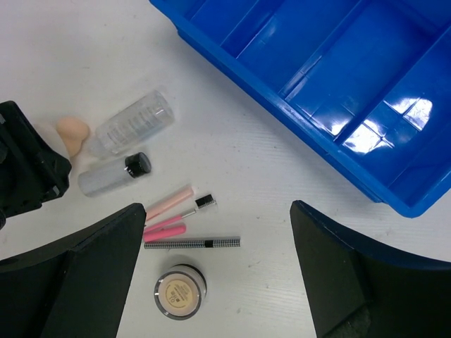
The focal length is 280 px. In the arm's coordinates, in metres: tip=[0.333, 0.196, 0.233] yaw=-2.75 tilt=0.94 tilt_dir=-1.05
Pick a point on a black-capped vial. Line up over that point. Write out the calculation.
Black-capped vial: pixel (120, 172)
Going straight down, the gripper lands at: (252, 195)
Gap right in the image ≈ -0.161 m
Gap up in the image ≈ 0.030 m
Image right, in the arm's axes = (cos(yaw), sin(yaw)) = (cos(-2.75), sin(-2.75)) = (-0.924, -0.382)
Image up, in the arm's axes = (-sin(yaw), cos(yaw)) = (0.382, -0.924)
Move = gap right * image right + gap up * image up = -0.161 * (-0.924, -0.382) + 0.030 * (0.382, -0.924) = (0.160, 0.034) m
Goal = tip + move = (0.333, 0.196) + (0.160, 0.034) = (0.493, 0.230) m
Distance to move = sqrt(0.160^2 + 0.034^2) = 0.164 m
Lined up to begin with (within 0.02 m)? 0.164 >= 0.02, so no
